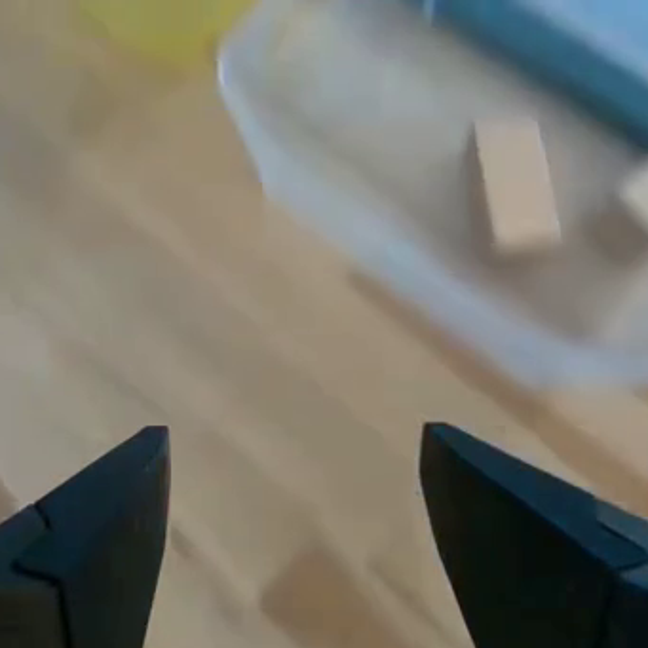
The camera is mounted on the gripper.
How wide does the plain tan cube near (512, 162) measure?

It measures about 3.1cm.

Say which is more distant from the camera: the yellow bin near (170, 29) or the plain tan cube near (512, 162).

Farther: the yellow bin

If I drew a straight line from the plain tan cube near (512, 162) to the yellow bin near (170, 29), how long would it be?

About 19.3cm, straight-line.

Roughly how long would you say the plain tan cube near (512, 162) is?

around 6.5cm

